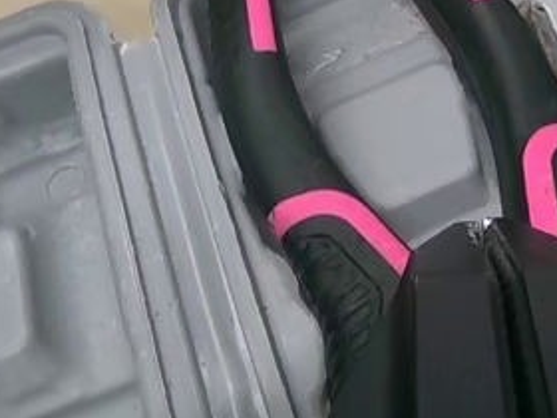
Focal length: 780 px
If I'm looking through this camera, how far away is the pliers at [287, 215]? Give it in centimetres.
~11.8 centimetres.
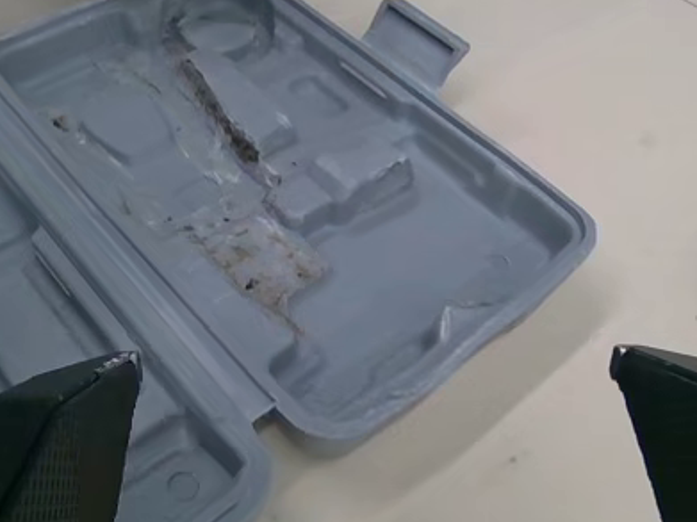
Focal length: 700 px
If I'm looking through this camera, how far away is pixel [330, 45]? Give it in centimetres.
~27.5 centimetres.
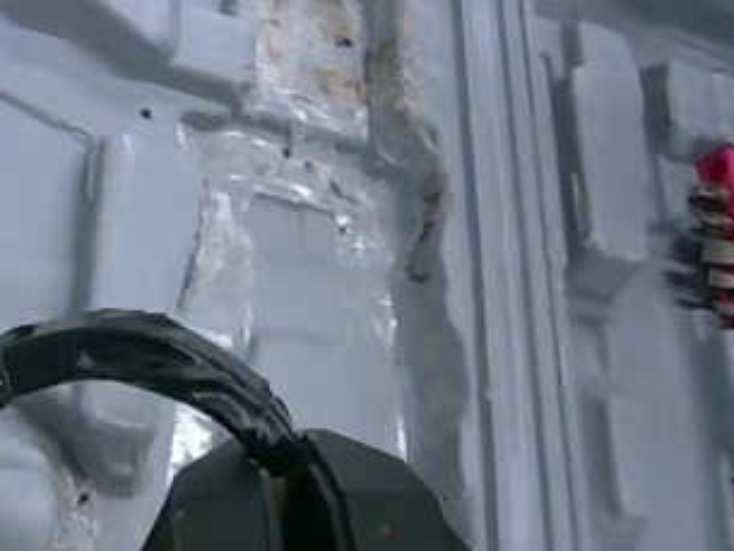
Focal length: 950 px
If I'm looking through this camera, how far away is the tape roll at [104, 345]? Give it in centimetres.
~8.3 centimetres.
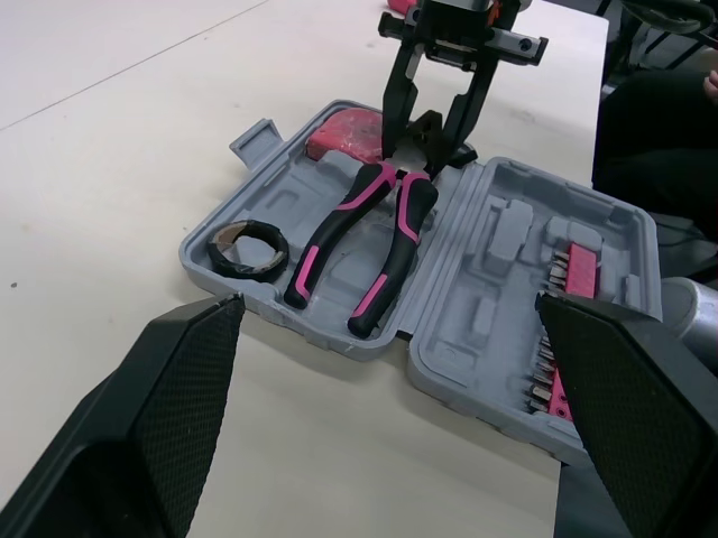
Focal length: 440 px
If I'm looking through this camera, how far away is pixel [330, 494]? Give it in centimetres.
~17.9 centimetres.
